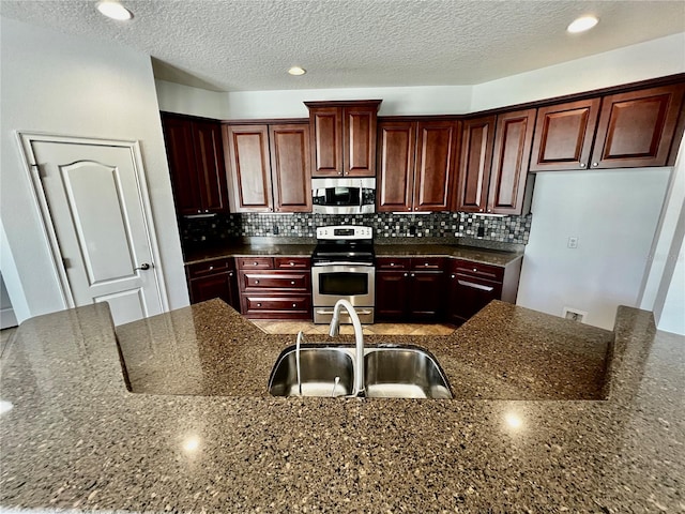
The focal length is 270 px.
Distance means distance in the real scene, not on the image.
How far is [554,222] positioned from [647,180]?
67cm

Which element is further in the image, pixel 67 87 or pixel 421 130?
pixel 421 130

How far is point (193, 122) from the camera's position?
9.39 ft

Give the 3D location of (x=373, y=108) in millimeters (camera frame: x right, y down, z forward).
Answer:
(321, -1559, 2855)

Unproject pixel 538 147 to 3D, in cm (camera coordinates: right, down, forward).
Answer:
(183, -102, 252)

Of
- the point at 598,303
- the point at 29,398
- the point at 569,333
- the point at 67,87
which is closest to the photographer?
the point at 29,398

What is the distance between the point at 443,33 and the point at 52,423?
2840 millimetres

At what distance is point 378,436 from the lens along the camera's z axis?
61cm

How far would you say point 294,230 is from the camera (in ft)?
11.8

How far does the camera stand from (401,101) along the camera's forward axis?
3.18 m

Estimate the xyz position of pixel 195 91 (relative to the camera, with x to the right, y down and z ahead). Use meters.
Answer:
(-1.68, -1.89, 3.10)

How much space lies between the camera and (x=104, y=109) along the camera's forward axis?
2141 millimetres

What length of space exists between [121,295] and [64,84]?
64.9 inches

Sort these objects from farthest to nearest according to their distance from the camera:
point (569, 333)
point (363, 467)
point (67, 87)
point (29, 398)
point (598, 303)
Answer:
point (598, 303)
point (67, 87)
point (569, 333)
point (29, 398)
point (363, 467)

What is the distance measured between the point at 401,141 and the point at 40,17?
9.52 feet

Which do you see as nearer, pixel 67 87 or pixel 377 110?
pixel 67 87

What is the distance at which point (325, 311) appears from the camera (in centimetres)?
317

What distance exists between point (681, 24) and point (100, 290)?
187 inches

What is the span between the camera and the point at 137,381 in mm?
975

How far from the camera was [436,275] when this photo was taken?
307 centimetres

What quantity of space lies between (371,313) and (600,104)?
272 centimetres

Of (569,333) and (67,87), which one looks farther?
(67,87)

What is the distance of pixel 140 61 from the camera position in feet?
7.43
